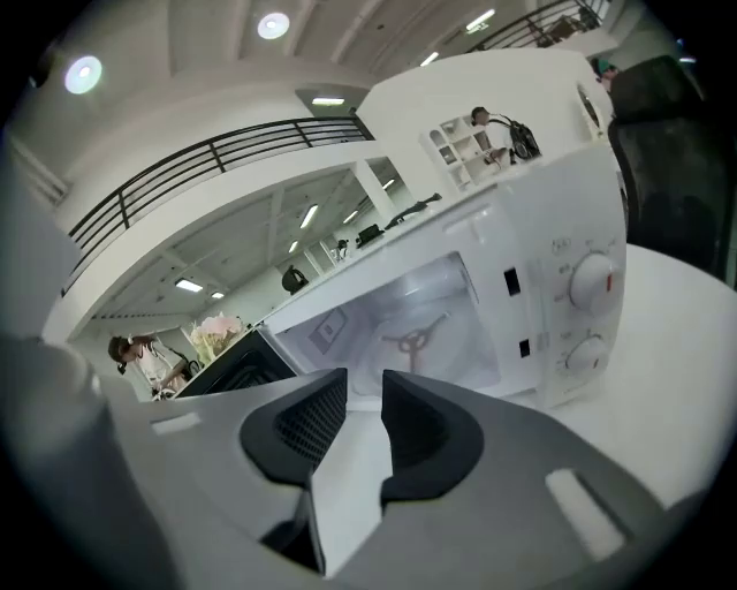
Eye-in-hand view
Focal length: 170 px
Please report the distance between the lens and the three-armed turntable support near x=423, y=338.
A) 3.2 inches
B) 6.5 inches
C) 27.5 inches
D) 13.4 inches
D) 13.4 inches
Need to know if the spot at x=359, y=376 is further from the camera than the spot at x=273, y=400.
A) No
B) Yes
B) Yes
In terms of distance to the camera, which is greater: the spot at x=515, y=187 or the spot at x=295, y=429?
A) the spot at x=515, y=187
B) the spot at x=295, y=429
A) the spot at x=515, y=187
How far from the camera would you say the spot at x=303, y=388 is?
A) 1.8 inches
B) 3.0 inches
B) 3.0 inches
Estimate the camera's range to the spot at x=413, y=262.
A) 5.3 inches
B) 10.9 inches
A) 5.3 inches
